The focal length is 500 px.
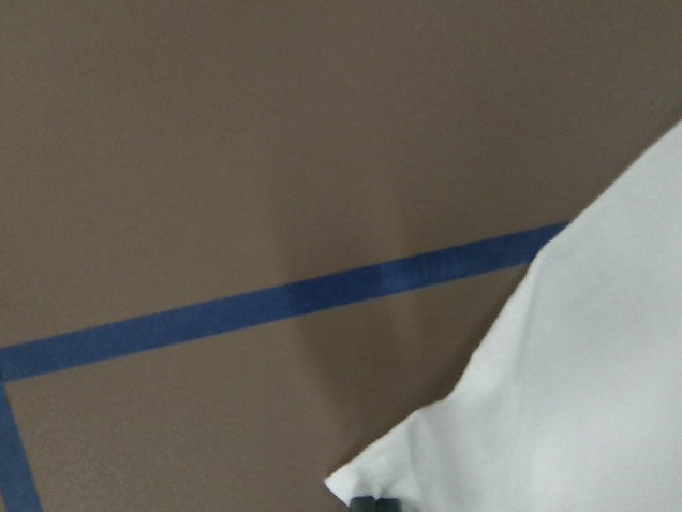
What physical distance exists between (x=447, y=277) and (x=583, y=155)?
0.054 meters

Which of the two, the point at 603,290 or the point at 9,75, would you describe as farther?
the point at 603,290

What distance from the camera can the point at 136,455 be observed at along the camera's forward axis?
145 millimetres

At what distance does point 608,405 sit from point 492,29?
11.9 cm

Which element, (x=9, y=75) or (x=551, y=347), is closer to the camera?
(x=9, y=75)

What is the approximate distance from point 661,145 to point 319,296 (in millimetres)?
112

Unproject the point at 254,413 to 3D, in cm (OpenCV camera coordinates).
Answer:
(-2.6, 4.7, 14.7)

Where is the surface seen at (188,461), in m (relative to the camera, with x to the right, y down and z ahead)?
(-0.045, 0.061, 0.147)

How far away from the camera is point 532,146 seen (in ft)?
0.481

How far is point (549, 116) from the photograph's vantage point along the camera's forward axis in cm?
14.6

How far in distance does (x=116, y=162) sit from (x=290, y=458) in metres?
0.099

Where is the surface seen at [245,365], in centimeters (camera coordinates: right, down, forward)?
(-2.8, 3.2, 14.6)

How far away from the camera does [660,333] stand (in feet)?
0.510

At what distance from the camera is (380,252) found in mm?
146

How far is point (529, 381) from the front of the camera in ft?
0.503

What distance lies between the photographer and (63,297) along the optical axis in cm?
13.9

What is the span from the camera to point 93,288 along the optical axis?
139 millimetres

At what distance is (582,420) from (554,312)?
0.119ft

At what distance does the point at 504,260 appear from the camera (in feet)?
0.491

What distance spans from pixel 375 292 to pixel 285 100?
60 millimetres
